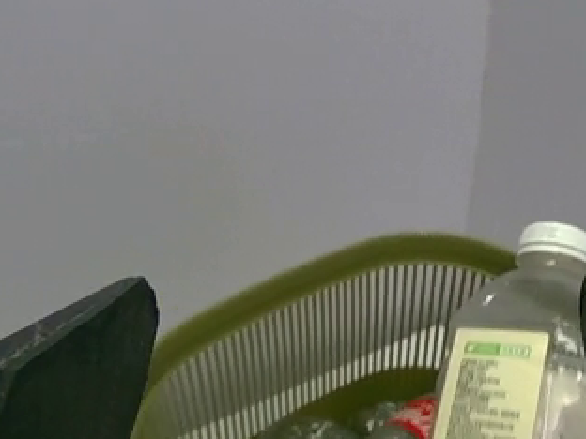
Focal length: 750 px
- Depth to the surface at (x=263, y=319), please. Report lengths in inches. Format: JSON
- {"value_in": 16.5}
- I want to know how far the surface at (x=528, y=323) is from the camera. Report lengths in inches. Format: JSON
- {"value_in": 13.7}
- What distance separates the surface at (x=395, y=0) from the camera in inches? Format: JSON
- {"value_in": 24.2}
